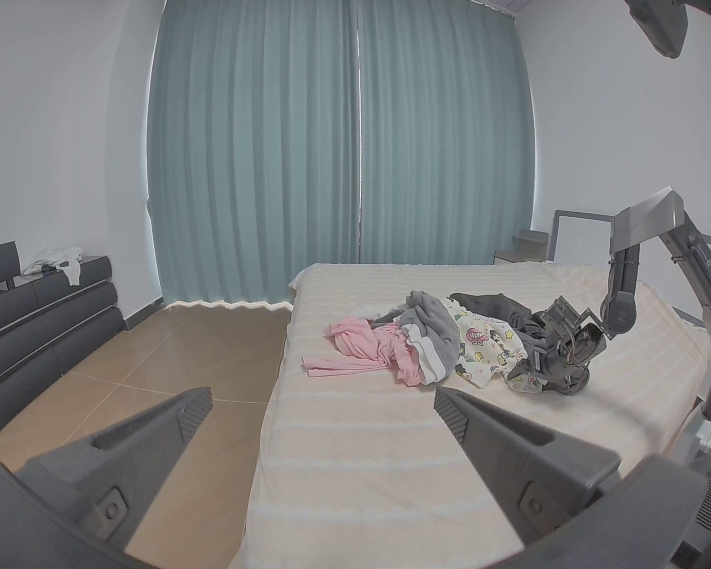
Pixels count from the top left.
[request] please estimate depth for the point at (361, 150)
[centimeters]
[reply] Approximately 158.3 centimeters.
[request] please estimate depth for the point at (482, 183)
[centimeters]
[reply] Maybe 181.9 centimeters.
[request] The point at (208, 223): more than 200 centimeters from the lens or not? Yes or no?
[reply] no
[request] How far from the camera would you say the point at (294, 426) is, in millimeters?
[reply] Its depth is about 366 millimeters.
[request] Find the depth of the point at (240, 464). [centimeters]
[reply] 62.1 centimeters.
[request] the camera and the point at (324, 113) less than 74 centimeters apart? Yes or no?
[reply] no
